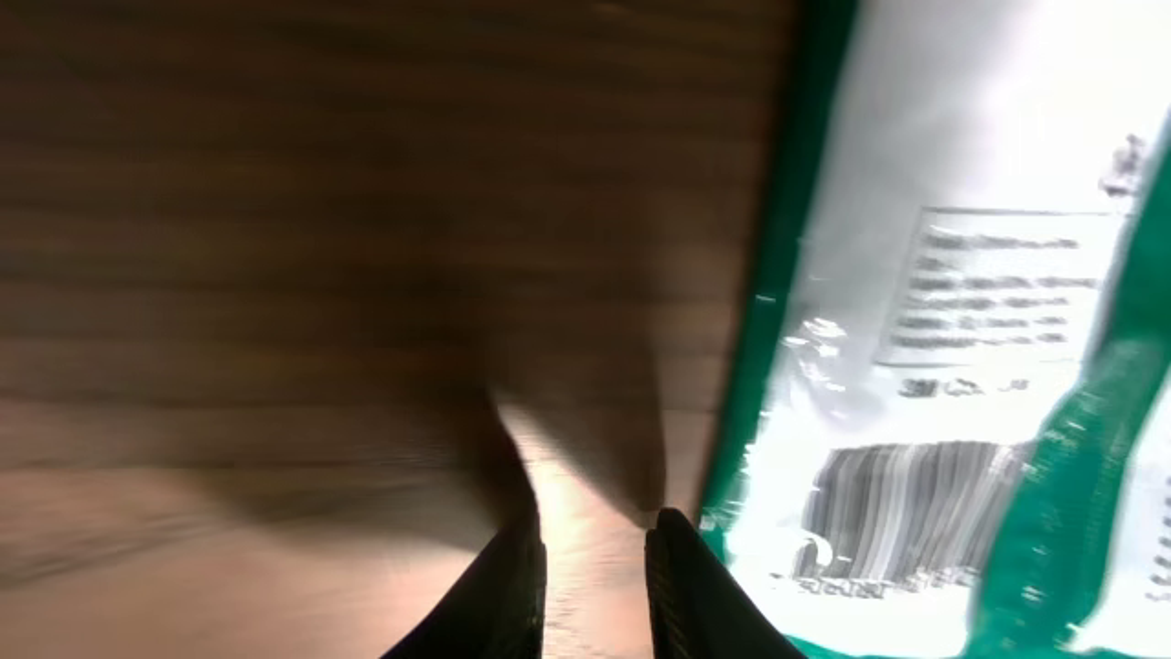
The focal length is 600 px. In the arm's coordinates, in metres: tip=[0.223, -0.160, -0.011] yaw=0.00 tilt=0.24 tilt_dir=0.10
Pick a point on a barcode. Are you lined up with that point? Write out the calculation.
Barcode: pixel (908, 500)
Going straight down, the gripper lands at: (581, 531)
Gap right in the picture: about 0.055 m
Gap up in the picture: about 0.003 m
Picture right, in the arm's axes = (cos(yaw), sin(yaw)) = (cos(0.00), sin(0.00)) = (1.000, 0.000)
Picture up, in the arm's axes = (-sin(yaw), cos(yaw)) = (0.000, 1.000)
Move = gap right * picture right + gap up * picture up = 0.055 * (1.000, 0.000) + 0.003 * (0.000, 1.000) = (0.055, 0.003) m
New position = tip + move = (0.223, -0.160) + (0.055, 0.003) = (0.278, -0.157) m
Length of the move = sqrt(0.055^2 + 0.003^2) = 0.055 m
Lined up (within 0.02 m)? 0.055 >= 0.02, so no
